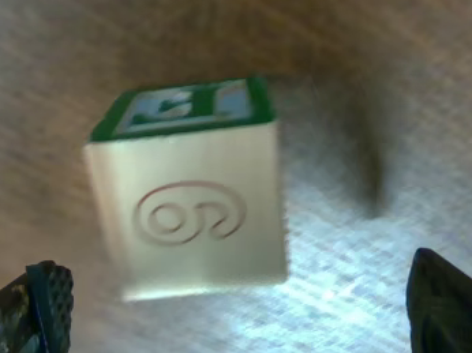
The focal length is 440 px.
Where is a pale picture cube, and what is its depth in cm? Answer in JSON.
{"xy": [183, 146], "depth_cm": 6.9}
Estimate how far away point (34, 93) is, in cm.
9.7
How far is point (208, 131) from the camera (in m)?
0.068
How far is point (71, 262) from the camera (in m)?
0.112
